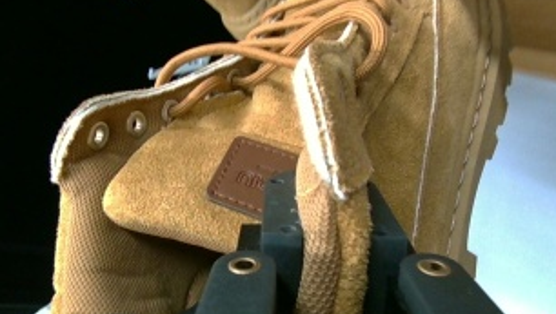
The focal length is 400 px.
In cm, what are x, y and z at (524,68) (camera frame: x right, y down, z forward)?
(22.6, -8.1, 36.2)

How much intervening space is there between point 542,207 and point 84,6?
33.33 inches

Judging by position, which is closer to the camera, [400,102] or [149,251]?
[149,251]

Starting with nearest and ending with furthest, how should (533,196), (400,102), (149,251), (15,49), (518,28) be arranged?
(149,251) < (400,102) < (533,196) < (518,28) < (15,49)

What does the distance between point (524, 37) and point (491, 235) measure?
0.616 ft

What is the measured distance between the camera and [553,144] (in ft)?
1.078

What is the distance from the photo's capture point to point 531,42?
0.363 metres

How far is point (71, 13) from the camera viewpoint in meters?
0.803

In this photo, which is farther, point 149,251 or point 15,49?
point 15,49

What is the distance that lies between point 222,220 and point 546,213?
30.8cm

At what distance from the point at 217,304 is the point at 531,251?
1.105 feet

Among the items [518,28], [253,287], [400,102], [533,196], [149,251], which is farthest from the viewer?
[518,28]

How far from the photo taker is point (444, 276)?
0.221 feet

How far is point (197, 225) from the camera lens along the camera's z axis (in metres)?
0.118

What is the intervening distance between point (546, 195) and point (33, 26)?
0.885 metres

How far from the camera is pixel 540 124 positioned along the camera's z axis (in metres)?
0.341

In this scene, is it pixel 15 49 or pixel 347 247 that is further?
pixel 15 49

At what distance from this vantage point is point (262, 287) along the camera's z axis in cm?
6.5

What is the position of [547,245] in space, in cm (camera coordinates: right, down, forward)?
(21.6, 7.1, 30.7)

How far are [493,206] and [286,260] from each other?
32.9cm

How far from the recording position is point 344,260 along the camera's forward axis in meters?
0.077

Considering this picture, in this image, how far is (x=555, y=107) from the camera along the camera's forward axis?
33.7cm

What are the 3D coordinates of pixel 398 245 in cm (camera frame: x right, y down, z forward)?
(2.4, 1.8, 7.8)
